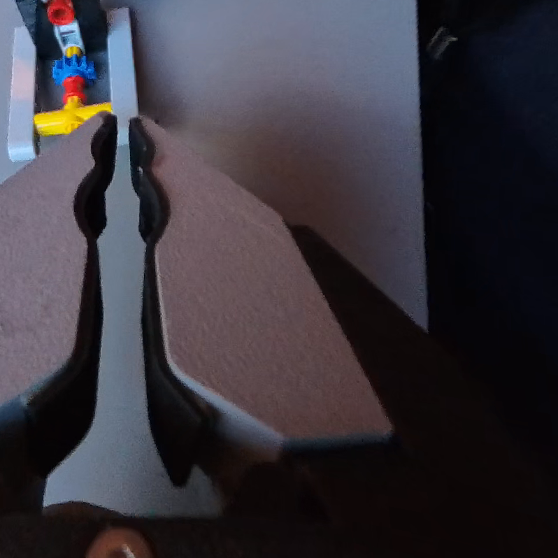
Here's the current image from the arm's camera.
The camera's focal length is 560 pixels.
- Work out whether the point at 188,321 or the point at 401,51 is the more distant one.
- The point at 401,51.
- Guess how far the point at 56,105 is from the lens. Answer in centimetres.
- Roughly 16.5cm.
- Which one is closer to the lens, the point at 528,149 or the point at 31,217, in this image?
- The point at 31,217 is nearer.
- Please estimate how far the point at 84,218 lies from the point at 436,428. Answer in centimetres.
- Close to 6.0cm.
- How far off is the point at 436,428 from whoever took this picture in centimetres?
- Estimated at 7.7cm.
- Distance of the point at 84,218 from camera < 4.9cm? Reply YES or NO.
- NO.
